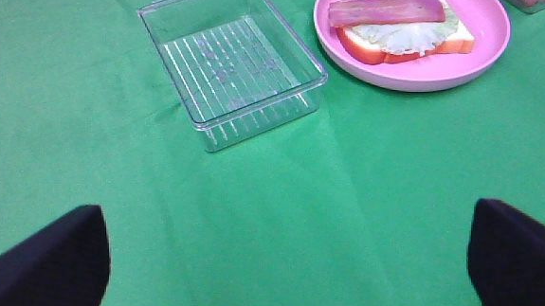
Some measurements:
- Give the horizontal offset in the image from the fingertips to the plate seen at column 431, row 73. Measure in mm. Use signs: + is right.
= +157
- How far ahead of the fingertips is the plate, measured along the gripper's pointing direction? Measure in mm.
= 372
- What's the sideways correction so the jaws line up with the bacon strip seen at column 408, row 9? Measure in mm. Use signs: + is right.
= +139
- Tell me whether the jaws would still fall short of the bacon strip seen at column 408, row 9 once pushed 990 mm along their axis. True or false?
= false
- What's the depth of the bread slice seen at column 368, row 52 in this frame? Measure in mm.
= 497
